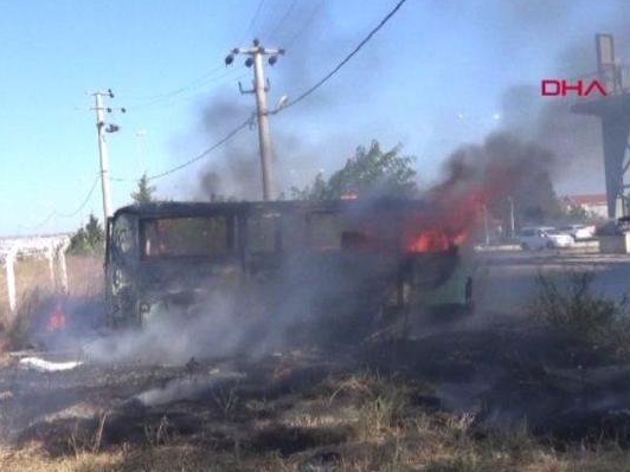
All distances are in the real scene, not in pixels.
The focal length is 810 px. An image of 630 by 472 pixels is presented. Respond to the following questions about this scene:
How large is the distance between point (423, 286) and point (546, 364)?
2241mm

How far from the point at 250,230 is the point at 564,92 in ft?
12.5

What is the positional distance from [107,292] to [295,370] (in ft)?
11.4

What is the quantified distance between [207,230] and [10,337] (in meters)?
3.85

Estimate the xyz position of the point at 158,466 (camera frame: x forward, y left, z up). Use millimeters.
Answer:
(4642, 910, -1340)

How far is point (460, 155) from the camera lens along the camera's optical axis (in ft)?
31.9

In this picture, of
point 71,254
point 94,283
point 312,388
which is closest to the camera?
point 312,388

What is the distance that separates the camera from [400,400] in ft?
18.2

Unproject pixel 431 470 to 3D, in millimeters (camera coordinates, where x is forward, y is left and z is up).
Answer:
(4324, -622, -1251)

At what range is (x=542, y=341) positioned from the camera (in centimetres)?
711

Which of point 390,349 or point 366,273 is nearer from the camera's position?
point 390,349

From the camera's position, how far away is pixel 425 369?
6464 mm

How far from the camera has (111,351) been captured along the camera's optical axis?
8.63 meters

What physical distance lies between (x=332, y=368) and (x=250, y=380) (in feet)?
2.23

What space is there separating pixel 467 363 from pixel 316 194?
34.6ft

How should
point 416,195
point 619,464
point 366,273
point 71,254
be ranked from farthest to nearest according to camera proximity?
point 71,254 > point 416,195 > point 366,273 > point 619,464

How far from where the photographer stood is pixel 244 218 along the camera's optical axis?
8900 mm

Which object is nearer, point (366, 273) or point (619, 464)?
point (619, 464)

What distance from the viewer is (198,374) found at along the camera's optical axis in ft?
22.3

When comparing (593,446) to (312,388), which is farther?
(312,388)

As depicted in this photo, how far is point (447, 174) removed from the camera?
9.81 meters

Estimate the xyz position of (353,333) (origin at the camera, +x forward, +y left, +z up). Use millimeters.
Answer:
(8354, -397, -1005)

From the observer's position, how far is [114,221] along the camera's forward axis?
9017 mm
